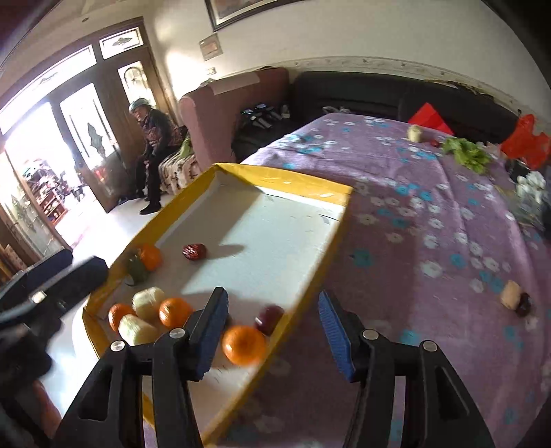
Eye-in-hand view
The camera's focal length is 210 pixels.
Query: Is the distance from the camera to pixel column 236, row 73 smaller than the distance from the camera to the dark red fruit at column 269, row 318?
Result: Nope
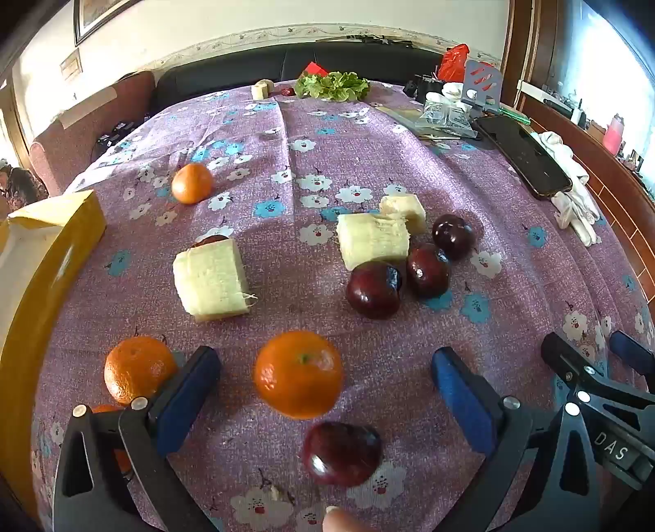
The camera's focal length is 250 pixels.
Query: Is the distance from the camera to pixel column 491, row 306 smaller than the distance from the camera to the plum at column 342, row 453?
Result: Nope
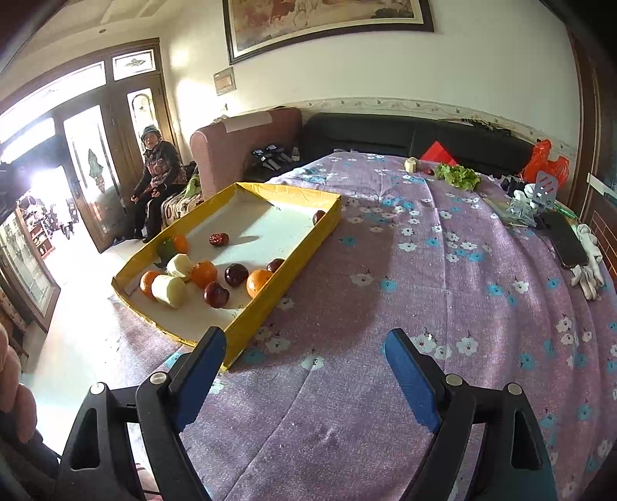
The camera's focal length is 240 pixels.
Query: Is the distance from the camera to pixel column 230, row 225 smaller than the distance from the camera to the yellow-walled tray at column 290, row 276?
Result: Nope
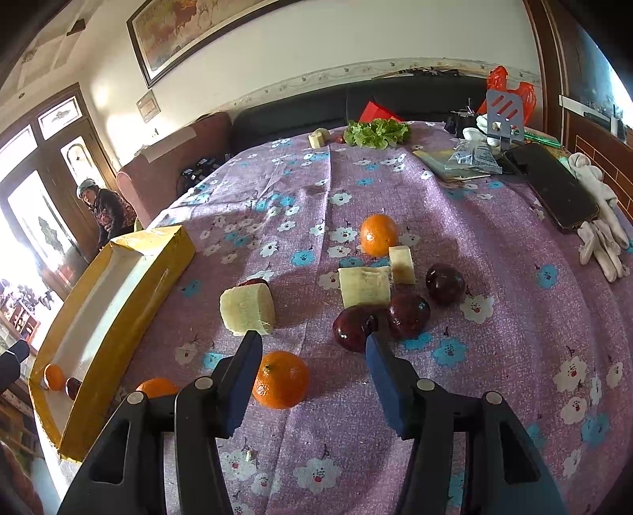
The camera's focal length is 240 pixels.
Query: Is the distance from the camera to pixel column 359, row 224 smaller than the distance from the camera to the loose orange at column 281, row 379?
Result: Nope
